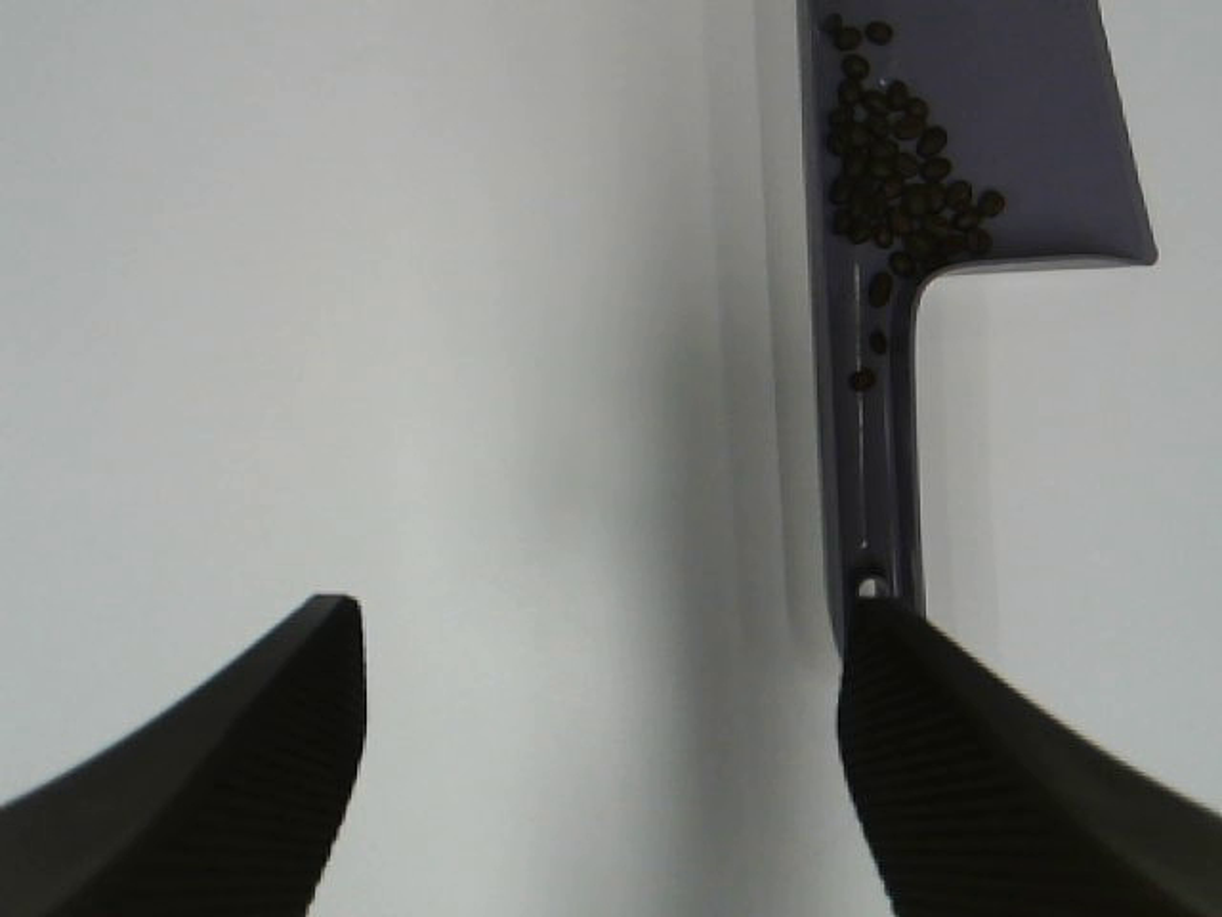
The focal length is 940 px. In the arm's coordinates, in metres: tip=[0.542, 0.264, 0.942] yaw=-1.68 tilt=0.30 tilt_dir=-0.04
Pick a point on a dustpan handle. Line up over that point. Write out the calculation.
Dustpan handle: at (873, 480)
Going straight down, the gripper lands at: (607, 467)
Offset right in the image ≈ 0.097 m
Offset up in the image ≈ -0.002 m
Image right, in the arm's axes = (cos(yaw), sin(yaw)) = (cos(-1.68), sin(-1.68)) = (-0.109, -0.994)
Image up, in the arm's axes = (-sin(yaw), cos(yaw)) = (0.994, -0.109)
Move = offset right × image right + offset up × image up = 0.097 × (-0.109, -0.994) + (-0.002) × (0.994, -0.109) = (-0.013, -0.096) m
Goal = tip + move = (0.542, 0.264) + (-0.013, -0.096) = (0.529, 0.168) m
Length of the move = √((-0.013)² + (-0.096)²) = 0.097 m
Lined up already (within 0.02 m)? 0.097 ≥ 0.02, so no
